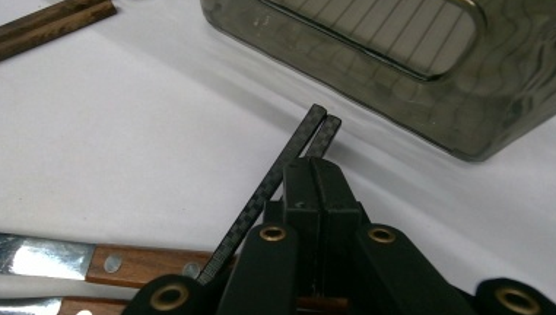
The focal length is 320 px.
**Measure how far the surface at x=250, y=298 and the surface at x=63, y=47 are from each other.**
17.2 cm

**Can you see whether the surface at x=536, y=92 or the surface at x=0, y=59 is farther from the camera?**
The farther one is the surface at x=0, y=59.

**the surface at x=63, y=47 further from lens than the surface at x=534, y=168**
yes

